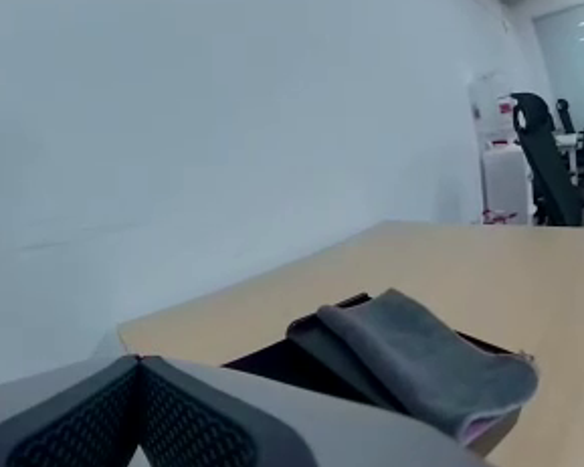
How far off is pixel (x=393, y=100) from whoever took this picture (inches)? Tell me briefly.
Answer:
From the viewpoint of this photo, pixel (x=393, y=100) is 48.6in away.
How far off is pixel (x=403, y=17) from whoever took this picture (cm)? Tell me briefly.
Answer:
From the lens, pixel (x=403, y=17) is about 136.1cm away.
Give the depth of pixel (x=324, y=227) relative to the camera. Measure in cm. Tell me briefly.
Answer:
The camera is separated from pixel (x=324, y=227) by 97.7cm.
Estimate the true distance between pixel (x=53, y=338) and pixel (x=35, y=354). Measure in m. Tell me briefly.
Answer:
The vector from pixel (x=53, y=338) to pixel (x=35, y=354) has a length of 0.056m.
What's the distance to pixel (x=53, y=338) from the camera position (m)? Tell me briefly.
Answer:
The estimated depth of pixel (x=53, y=338) from the camera is 0.491m.
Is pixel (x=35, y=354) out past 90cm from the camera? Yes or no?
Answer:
No.
